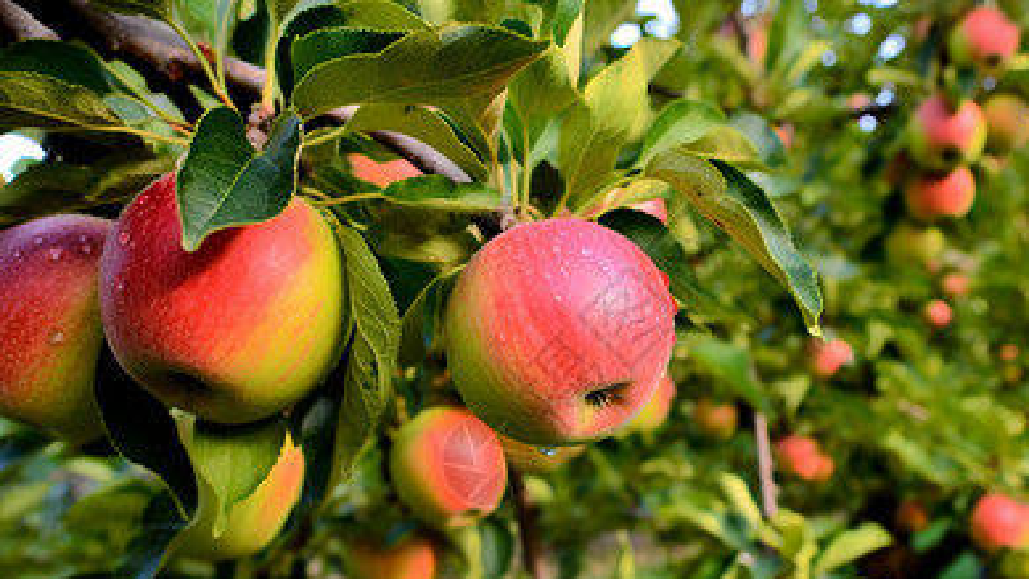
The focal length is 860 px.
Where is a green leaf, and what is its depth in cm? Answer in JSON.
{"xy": [366, 352], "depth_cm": 27.8}
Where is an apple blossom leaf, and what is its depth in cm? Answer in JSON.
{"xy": [421, 70], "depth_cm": 25.0}
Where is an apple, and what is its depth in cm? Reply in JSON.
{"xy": [223, 308], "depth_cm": 26.7}
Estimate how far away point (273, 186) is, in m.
0.238
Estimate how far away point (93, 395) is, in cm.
29.8
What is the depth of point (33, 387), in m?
0.291
